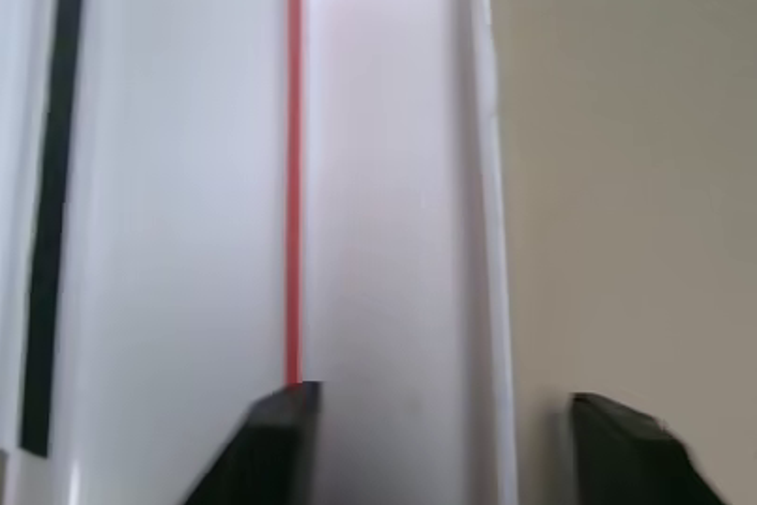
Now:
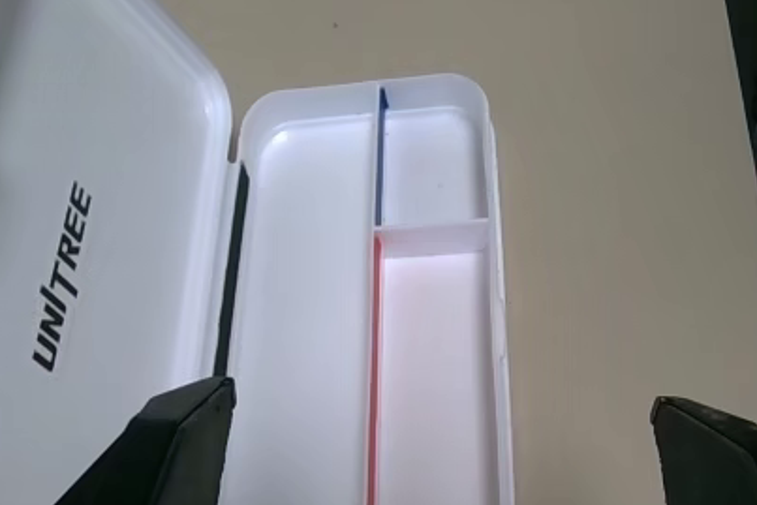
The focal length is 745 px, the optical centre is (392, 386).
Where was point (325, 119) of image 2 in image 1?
out of view
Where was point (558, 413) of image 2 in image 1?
[575, 205]
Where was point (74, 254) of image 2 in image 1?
out of view
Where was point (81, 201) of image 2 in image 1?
out of view
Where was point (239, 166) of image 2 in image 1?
out of view
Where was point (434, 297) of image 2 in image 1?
[385, 32]
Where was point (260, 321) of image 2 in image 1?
[118, 74]
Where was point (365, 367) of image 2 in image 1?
[281, 139]
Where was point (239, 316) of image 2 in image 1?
[85, 66]
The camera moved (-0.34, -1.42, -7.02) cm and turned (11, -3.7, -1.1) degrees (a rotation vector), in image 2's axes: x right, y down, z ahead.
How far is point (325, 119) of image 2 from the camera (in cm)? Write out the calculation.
Match in image 1: out of view, so can't triangulate
Estimated depth: about 26.5 cm
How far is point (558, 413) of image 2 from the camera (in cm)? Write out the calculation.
Match in image 1: (575, 205)
Lens distortion: small
Corrected for the turn = (575, 205) rotated by (-11, 3.7, 1.1) degrees = (623, 354)
Parallax in x = 623 - 558 = 65 px
Pixels from centre = 623 - 392 = 231 px
Depth = (focal length * move right - pixels from centre * move ahead) / parallax = (745 * (-0.34) - 231 * (-7.02)) / 65 = (-253.3 - (-1621.62)) / 65 = 1368.32 / 65 = 21.1 cm
